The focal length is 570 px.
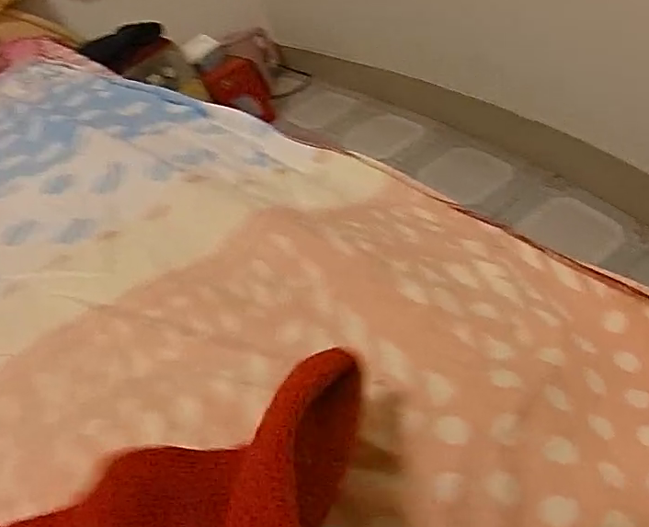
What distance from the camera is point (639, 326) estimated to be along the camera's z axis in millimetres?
188

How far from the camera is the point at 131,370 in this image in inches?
8.88

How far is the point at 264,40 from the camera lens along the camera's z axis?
1.822 m

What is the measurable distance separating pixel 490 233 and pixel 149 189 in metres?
0.208

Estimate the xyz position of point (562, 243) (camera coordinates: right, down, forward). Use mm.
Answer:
(451, -58, 1032)

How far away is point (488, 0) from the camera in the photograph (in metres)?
1.074

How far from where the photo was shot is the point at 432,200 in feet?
0.963

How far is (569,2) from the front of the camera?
91.5 cm

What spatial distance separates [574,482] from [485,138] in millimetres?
1275

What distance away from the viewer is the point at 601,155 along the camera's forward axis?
1046mm

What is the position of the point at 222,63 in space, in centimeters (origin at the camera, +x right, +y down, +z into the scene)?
(-28.2, -60.5, 161.6)

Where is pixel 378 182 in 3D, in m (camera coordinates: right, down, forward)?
(0.030, -0.045, 0.313)

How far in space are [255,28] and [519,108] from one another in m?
0.997

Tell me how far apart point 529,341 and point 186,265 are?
163 millimetres

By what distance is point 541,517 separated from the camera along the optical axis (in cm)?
14.1

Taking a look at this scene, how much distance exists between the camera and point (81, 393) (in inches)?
8.76

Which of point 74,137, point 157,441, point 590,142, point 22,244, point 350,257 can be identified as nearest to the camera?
point 157,441

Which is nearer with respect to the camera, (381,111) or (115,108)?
(115,108)

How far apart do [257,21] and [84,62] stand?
108.7 cm

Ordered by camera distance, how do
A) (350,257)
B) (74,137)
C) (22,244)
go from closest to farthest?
(350,257) < (22,244) < (74,137)

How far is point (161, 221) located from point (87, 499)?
17.9 centimetres

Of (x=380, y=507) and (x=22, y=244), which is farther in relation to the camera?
(x=22, y=244)

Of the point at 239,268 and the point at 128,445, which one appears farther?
the point at 239,268
